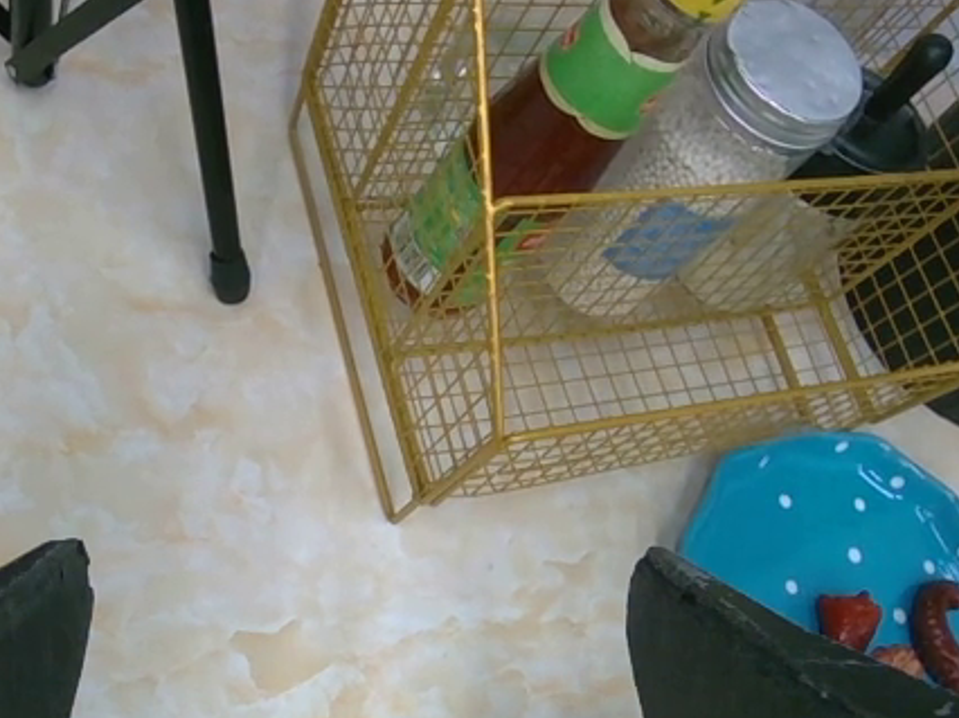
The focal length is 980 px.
<question>Suppose the picture is mirrored left-to-right. Is the shiny metal lid then to the left or right of the sauce bottle near (568, 109)?</question>
<answer>Left</answer>
<question>To tow the shiny metal lid farther from the sauce bottle near (568, 109), which way should the robot drag it, left or right?</question>
<answer>Right</answer>
